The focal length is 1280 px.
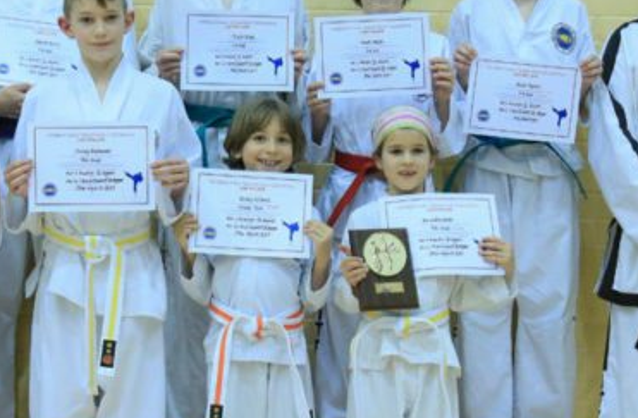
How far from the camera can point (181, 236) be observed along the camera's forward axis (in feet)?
13.8

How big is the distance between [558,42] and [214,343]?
1786 millimetres

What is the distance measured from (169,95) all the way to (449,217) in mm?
1015

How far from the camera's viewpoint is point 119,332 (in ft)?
13.5

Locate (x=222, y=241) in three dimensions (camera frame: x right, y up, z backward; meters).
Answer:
(-0.31, -0.11, -4.15)

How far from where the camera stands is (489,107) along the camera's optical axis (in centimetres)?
468

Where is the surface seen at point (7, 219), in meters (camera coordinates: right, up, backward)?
(-1.03, -0.03, -4.18)

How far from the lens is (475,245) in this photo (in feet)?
13.8

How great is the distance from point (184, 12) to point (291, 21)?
18.5 inches

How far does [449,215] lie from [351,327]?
2.23 ft

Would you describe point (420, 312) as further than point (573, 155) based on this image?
No

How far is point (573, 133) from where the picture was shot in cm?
473

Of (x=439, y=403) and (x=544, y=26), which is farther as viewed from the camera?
(x=544, y=26)

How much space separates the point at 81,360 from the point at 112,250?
371 mm

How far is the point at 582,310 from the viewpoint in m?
5.39

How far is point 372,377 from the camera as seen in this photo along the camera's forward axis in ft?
13.8

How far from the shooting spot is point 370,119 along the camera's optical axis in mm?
4761

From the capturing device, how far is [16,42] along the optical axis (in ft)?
14.6

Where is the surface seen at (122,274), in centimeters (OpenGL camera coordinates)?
(-64, -21, -414)

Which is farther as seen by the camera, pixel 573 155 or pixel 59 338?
pixel 573 155

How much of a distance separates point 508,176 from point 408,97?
51 cm
